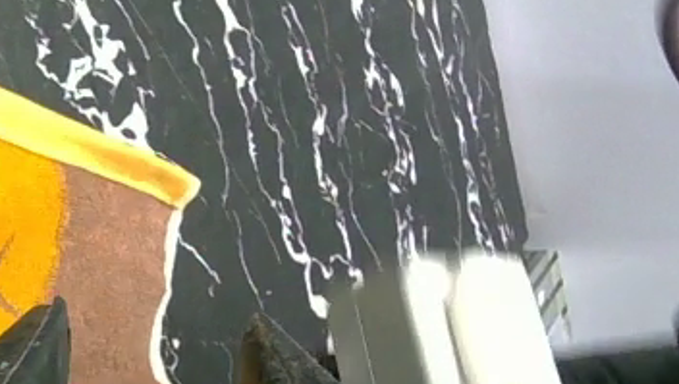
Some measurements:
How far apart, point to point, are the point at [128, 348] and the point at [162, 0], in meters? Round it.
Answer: The distance is about 0.16 m.
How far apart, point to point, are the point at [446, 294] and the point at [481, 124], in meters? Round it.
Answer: The distance is about 0.58 m.
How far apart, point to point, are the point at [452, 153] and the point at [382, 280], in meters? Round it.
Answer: The distance is about 0.51 m.
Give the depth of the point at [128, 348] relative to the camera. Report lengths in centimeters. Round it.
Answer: The depth is 31 cm.
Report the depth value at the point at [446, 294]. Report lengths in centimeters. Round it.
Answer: Looks like 18 cm.
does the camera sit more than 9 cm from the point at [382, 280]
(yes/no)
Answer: yes
